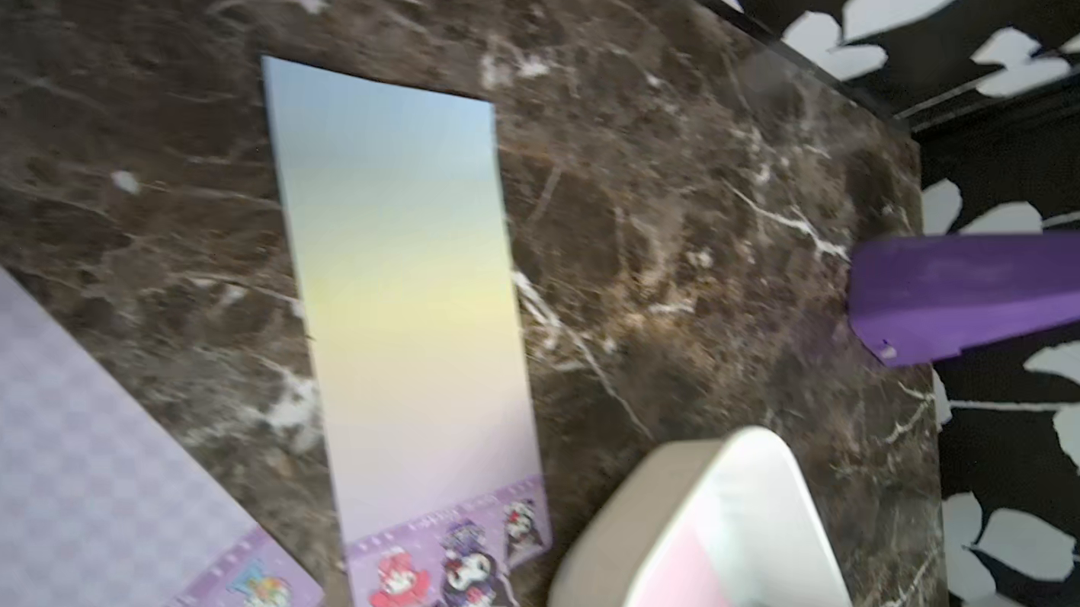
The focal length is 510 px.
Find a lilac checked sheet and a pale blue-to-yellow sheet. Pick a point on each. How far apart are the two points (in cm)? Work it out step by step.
Lilac checked sheet: at (23, 452), depth: about 14.6 cm
Pale blue-to-yellow sheet: at (405, 292), depth: about 21.8 cm
Difference across the image: about 10.0 cm
Depth difference = 21.8 - 14.6 = 7.2 cm
Distance = sqrt(difference across the image^2 + depth difference^2) = sqrt(10.0^2 + 7.2^2) = 12.3 cm
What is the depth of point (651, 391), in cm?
31.2
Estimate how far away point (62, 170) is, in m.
0.154
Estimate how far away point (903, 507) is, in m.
0.552
